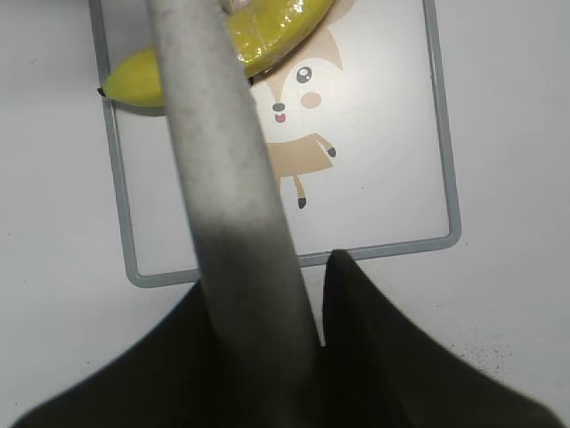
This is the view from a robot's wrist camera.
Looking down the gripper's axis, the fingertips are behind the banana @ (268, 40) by seven inches.
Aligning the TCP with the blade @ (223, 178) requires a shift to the left.
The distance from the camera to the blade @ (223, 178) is three inches.
